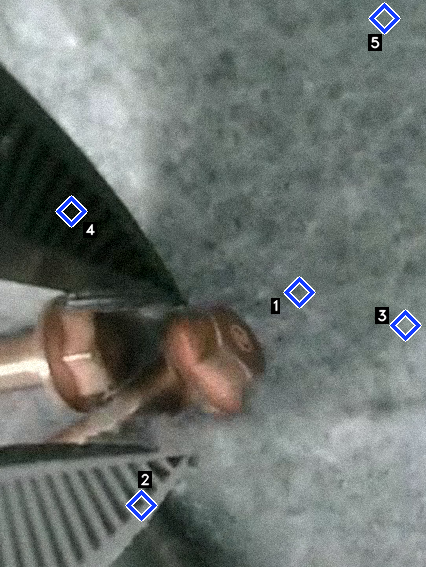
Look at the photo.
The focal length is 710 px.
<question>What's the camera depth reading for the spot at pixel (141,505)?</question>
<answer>10.8 centimetres.</answer>
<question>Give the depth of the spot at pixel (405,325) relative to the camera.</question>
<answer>11.5 centimetres.</answer>
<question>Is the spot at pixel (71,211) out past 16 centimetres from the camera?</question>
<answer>No.</answer>
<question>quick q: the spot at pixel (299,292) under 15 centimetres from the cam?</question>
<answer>Yes.</answer>
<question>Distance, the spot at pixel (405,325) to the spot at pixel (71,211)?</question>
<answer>5.6 centimetres.</answer>
